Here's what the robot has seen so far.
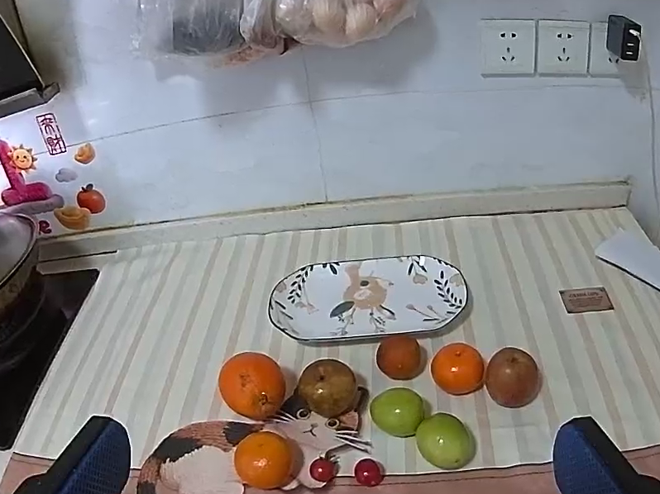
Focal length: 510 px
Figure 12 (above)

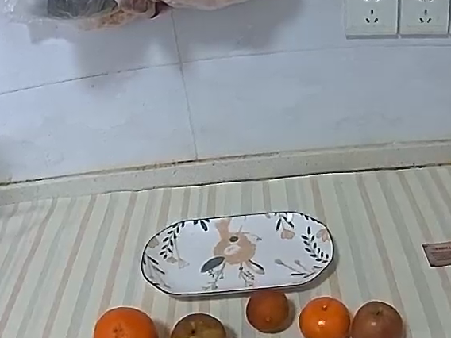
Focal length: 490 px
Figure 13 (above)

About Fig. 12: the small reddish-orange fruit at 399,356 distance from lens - 597 millimetres
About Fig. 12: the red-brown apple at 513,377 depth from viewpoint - 534 millimetres
